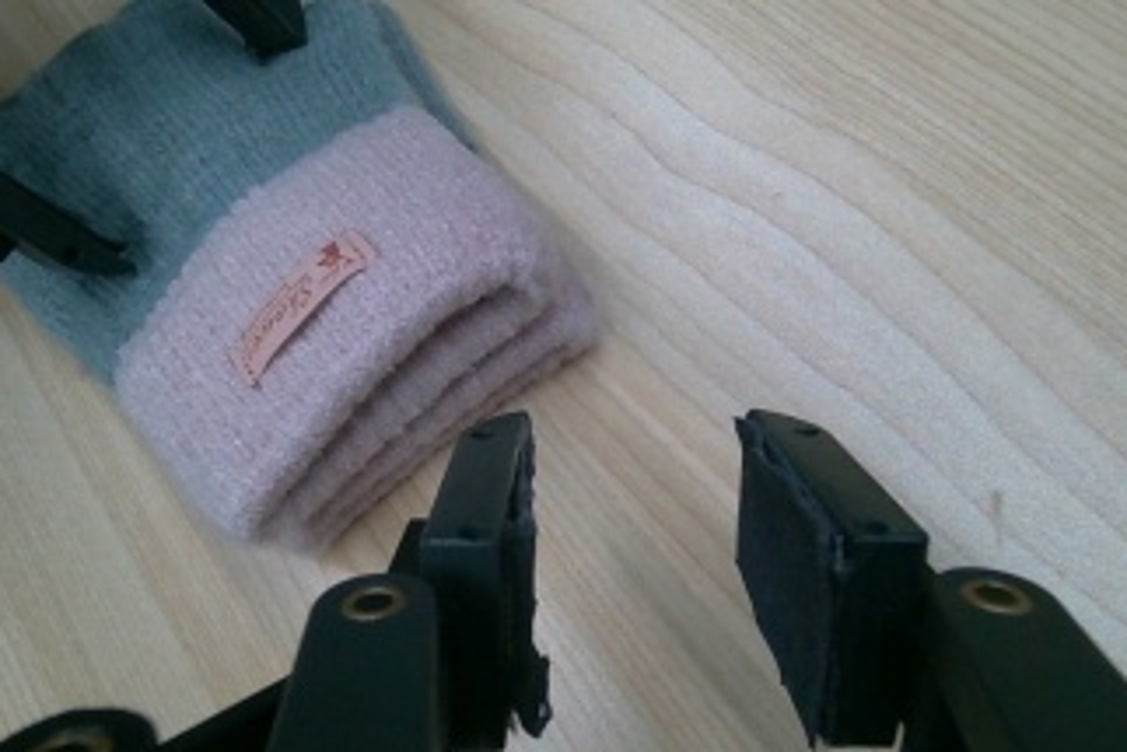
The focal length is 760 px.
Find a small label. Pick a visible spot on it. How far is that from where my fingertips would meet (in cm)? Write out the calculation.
Where the fingertips would meet: pixel (633, 463), depth ~ 11.2 cm
Small label: pixel (344, 253), depth ~ 13.6 cm
Ahead = object depth - fingertip depth = 13.6 - 11.2 = 2.4 cm
Right of the fingertips ~ -5.0 cm
Down from the fingertips ~ -3.6 cm
Straight-line distance = sqrt(ahead**2 + right**2 + down**2) = sqrt(2.4**2 + (-5.0)**2 + (-3.6)**2) = 6.6 cm
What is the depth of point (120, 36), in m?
0.192
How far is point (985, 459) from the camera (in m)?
0.140
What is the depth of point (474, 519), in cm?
7.4
